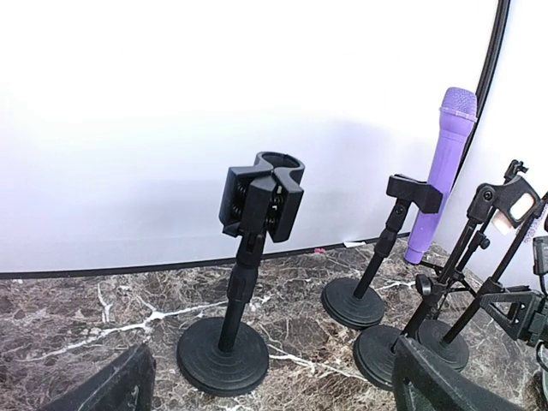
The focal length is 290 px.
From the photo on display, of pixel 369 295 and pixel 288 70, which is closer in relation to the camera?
pixel 288 70

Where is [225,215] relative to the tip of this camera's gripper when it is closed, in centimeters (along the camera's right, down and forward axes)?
(-3.1, -4.8, 10.9)

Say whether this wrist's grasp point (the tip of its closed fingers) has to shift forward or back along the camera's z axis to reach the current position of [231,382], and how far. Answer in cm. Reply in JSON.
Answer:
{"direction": "forward", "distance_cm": 18.2}

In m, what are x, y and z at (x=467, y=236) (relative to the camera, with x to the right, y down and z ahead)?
(0.221, 0.033, 0.270)

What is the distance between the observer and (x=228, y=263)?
1.609ft

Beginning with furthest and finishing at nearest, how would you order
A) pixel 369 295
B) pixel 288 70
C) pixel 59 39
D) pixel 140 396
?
1. pixel 369 295
2. pixel 288 70
3. pixel 59 39
4. pixel 140 396

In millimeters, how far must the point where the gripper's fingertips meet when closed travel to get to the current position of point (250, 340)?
263

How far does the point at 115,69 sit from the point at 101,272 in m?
0.28

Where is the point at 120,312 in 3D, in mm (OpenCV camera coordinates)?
(-189, 136, 331)

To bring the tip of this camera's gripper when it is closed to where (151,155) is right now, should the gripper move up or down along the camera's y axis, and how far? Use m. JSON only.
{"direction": "up", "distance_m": 0.121}

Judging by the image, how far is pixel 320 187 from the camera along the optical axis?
0.53 metres

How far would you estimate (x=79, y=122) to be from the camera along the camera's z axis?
0.29 m

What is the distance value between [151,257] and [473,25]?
2.933 feet

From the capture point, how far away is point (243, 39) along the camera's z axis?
1.117 feet

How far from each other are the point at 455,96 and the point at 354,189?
32.4 cm

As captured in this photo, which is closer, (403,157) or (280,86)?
(280,86)

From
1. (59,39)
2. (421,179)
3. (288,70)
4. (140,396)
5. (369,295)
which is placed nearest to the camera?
(140,396)

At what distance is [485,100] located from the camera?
643mm

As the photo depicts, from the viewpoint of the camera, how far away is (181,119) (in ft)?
1.18

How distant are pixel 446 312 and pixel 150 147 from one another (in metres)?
0.59

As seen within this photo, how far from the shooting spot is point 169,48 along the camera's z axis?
0.30 meters

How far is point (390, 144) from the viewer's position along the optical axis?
573 mm

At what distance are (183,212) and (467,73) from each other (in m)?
0.76

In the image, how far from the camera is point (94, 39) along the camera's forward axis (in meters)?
0.26

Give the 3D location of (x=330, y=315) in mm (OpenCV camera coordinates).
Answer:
(97, 165, 419)

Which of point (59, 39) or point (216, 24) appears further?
point (216, 24)

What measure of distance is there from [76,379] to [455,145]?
0.50 metres
